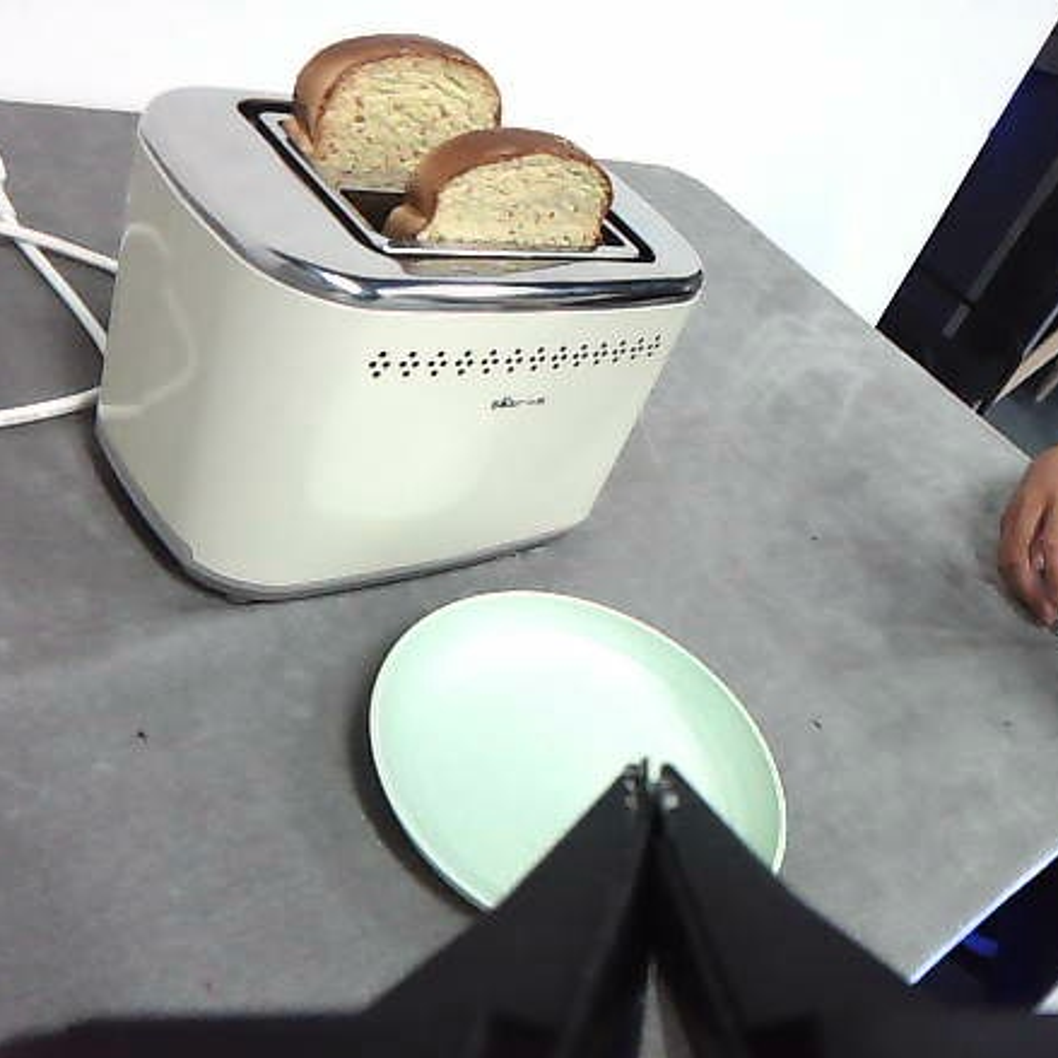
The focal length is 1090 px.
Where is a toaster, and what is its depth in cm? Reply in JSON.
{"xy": [338, 408], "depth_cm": 43.5}
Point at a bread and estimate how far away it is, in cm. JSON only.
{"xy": [377, 97], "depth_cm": 47.1}
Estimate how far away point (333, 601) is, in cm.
53.1
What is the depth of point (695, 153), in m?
1.260
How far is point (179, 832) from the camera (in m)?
0.415
